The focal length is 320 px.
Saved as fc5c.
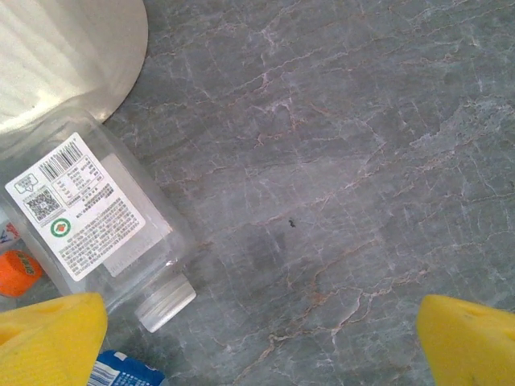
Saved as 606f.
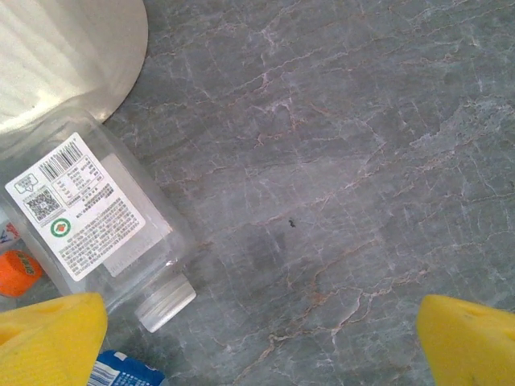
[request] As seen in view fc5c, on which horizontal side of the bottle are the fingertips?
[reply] right
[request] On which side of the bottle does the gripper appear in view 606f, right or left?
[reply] right
